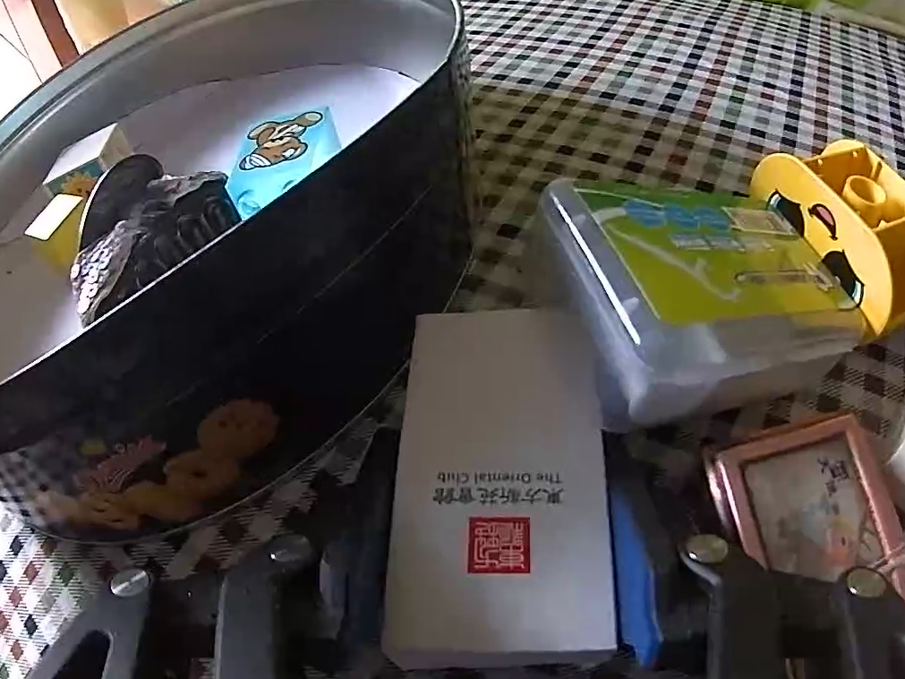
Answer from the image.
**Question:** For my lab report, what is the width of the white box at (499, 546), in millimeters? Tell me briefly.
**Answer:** Looks like 39 millimetres.

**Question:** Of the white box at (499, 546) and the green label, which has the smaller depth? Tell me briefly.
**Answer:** The nearer one is the white box.

